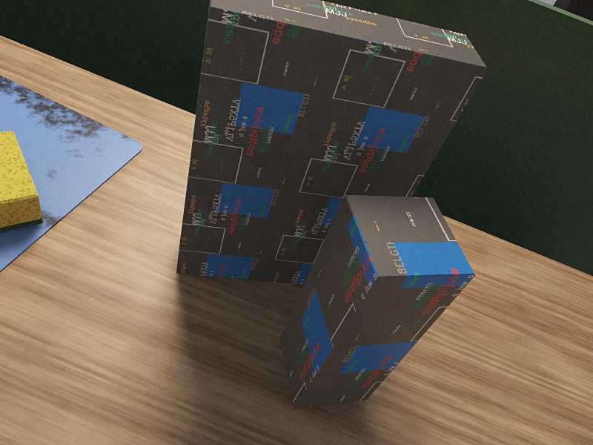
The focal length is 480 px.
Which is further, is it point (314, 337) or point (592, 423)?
point (592, 423)

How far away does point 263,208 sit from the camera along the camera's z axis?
41.9cm

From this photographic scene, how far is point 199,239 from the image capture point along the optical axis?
443 millimetres

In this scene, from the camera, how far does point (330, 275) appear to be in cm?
34.3

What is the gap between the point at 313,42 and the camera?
1.016ft

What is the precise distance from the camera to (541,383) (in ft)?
1.645

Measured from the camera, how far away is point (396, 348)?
36.3cm

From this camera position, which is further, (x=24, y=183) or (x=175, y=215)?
(x=175, y=215)

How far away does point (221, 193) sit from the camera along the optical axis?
1.319 feet

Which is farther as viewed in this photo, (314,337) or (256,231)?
(256,231)

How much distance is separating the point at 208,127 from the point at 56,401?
0.242 meters

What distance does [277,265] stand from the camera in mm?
481

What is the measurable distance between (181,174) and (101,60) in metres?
0.550

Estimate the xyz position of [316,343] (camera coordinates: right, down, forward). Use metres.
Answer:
(0.015, 0.093, 0.368)

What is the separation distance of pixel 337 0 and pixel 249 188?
50.1cm

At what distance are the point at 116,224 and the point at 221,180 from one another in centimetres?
17.1

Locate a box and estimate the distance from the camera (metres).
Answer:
(310, 127), 0.359 metres

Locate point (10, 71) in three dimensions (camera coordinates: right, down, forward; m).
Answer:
(-0.371, -0.196, 0.623)
